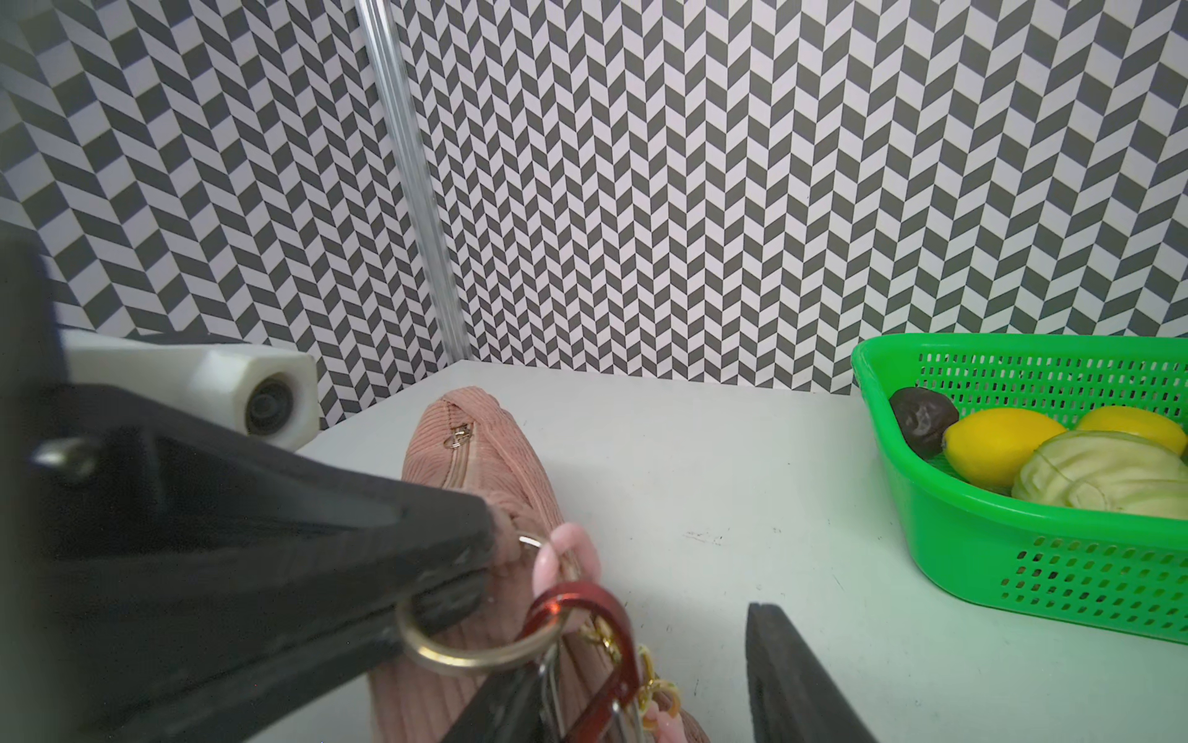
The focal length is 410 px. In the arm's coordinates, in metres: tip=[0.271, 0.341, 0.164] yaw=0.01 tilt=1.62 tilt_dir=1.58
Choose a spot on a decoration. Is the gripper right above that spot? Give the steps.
Decoration: at (604, 617)
Where the gripper would land: (622, 623)
Gap right in the picture: about -0.004 m
Gap up in the picture: about -0.003 m
Picture right, in the arm's axes = (cos(yaw), sin(yaw)) = (cos(0.01), sin(0.01)) = (1.000, 0.010)
Picture up, in the arm's axes = (-sin(yaw), cos(yaw)) = (-0.010, 1.000)
Move = gap right * picture right + gap up * picture up = -0.004 * (1.000, 0.010) + (-0.003) * (-0.010, 1.000) = (-0.004, -0.003) m
New position = tip + move = (0.271, 0.341) + (-0.004, -0.003) = (0.267, 0.338) m
Distance to move = sqrt((-0.004)^2 + (-0.003)^2) = 0.005 m
Lined up (within 0.02 m)? 0.005 < 0.02, so yes
